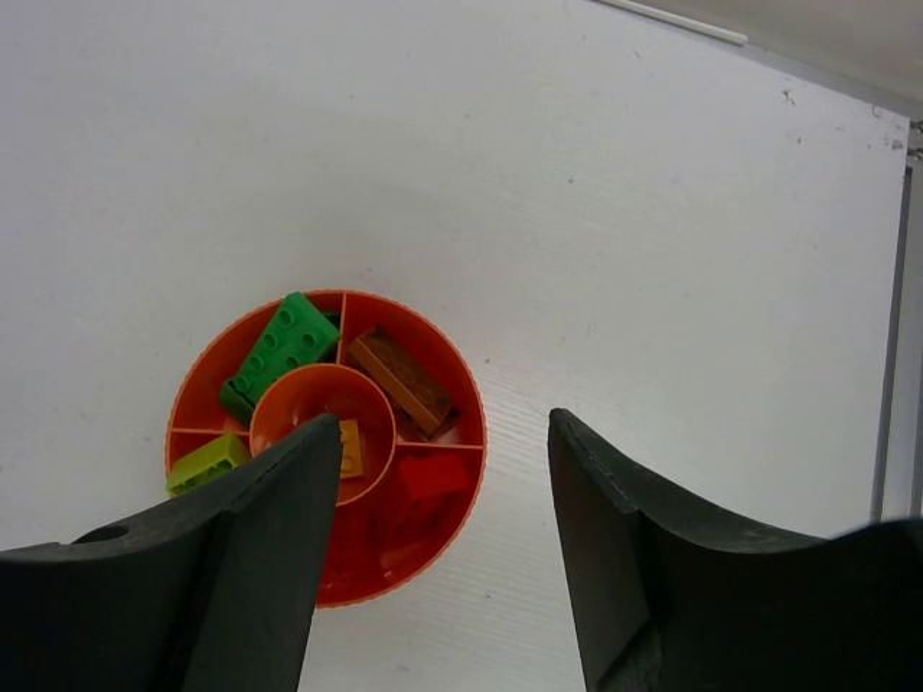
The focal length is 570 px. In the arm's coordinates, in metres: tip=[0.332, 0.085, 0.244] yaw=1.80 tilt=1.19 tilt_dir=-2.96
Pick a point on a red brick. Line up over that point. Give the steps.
Red brick: at (426, 476)
Spot straight below the gripper: (424, 472)
Gap right in the image ≈ 0.001 m
Gap up in the image ≈ -0.002 m
Image right, in the arm's axes = (cos(yaw), sin(yaw)) = (cos(1.80), sin(1.80)) = (-0.227, 0.974)
Image up, in the arm's axes = (-sin(yaw), cos(yaw)) = (-0.974, -0.227)
Move = gap right · image right + gap up · image up = 0.001 · (-0.227, 0.974) + (-0.002) · (-0.974, -0.227) = (0.002, 0.001) m
Goal = tip + move = (0.332, 0.085) + (0.002, 0.001) = (0.334, 0.086) m
Length of the move = √(0.002² + 0.001²) = 0.002 m
Already lined up (within 0.02 m)? 0.002 < 0.02, so yes
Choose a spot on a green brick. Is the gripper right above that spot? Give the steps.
Green brick: at (281, 352)
Spot straight below the gripper: (424, 472)
Gap right in the image ≈ -0.070 m
Gap up in the image ≈ 0.056 m
Image right, in the arm's axes = (cos(yaw), sin(yaw)) = (cos(1.80), sin(1.80)) = (-0.227, 0.974)
Image up, in the arm's axes = (-sin(yaw), cos(yaw)) = (-0.974, -0.227)
Move = gap right · image right + gap up · image up = -0.070 · (-0.227, 0.974) + 0.056 · (-0.974, -0.227) = (-0.039, -0.081) m
Goal = tip + move = (0.332, 0.085) + (-0.039, -0.081) = (0.293, 0.004) m
Length of the move = √((-0.039)² + (-0.081)²) = 0.090 m
Lined up (within 0.02 m)? 0.090 ≥ 0.02, so no
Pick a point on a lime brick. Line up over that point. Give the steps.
Lime brick: at (209, 462)
Spot straight below the gripper: (424, 472)
Gap right in the image ≈ -0.094 m
Gap up in the image ≈ 0.002 m
Image right, in the arm's axes = (cos(yaw), sin(yaw)) = (cos(1.80), sin(1.80)) = (-0.227, 0.974)
Image up, in the arm's axes = (-sin(yaw), cos(yaw)) = (-0.974, -0.227)
Move = gap right · image right + gap up · image up = -0.094 · (-0.227, 0.974) + 0.002 · (-0.974, -0.227) = (0.019, -0.092) m
Goal = tip + move = (0.332, 0.085) + (0.019, -0.092) = (0.351, -0.007) m
Length of the move = √(0.019² + (-0.092)²) = 0.094 m
Already lined up (within 0.02 m)? 0.094 ≥ 0.02, so no
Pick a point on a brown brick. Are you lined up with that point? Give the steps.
Brown brick: at (404, 382)
Spot straight below the gripper: (424, 472)
Gap right in the image ≈ -0.010 m
Gap up in the image ≈ 0.050 m
Image right, in the arm's axes = (cos(yaw), sin(yaw)) = (cos(1.80), sin(1.80)) = (-0.227, 0.974)
Image up, in the arm's axes = (-sin(yaw), cos(yaw)) = (-0.974, -0.227)
Move = gap right · image right + gap up · image up = -0.010 · (-0.227, 0.974) + 0.050 · (-0.974, -0.227) = (-0.046, -0.021) m
Goal = tip + move = (0.332, 0.085) + (-0.046, -0.021) = (0.286, 0.064) m
Length of the move = √((-0.046)² + (-0.021)²) = 0.051 m
Lined up (within 0.02 m)? 0.051 ≥ 0.02, so no
